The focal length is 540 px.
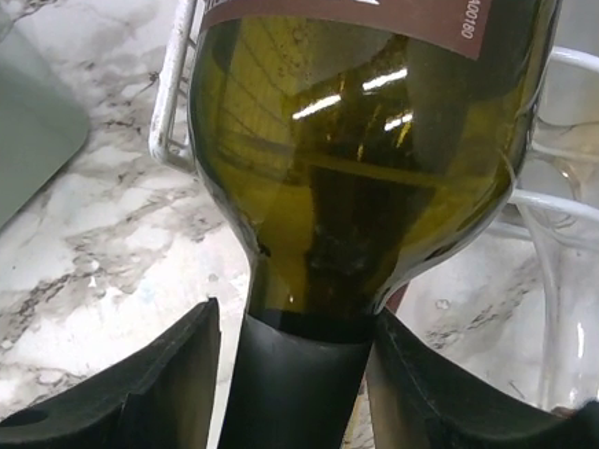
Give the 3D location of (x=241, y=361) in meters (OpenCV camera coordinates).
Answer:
(-0.013, 0.030, 0.118)

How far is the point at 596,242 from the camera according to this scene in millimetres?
243

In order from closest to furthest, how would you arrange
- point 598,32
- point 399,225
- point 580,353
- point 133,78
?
point 399,225
point 580,353
point 598,32
point 133,78

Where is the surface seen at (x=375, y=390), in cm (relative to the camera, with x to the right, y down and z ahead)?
(1.8, 4.0, 12.7)

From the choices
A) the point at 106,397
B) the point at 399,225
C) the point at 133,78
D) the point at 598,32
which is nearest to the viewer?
the point at 106,397

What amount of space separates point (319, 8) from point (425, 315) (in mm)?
191

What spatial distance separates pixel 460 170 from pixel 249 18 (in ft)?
0.160

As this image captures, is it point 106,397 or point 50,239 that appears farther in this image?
point 50,239

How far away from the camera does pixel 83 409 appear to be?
0.259 feet

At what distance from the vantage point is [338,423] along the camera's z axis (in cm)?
11.6

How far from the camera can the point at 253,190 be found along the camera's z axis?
107 mm

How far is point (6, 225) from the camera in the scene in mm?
293

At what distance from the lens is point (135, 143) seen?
28.5cm

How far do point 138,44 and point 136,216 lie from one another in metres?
0.090

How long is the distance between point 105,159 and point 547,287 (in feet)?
0.756

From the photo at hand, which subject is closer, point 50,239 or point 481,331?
point 481,331

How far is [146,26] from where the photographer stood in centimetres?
28.8

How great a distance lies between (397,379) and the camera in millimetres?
92

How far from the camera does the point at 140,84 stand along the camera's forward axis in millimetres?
286

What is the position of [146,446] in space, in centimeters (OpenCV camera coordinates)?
(-2.5, 3.6, 8.5)

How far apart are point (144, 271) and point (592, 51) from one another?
0.789 ft

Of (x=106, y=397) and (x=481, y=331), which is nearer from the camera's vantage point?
(x=106, y=397)
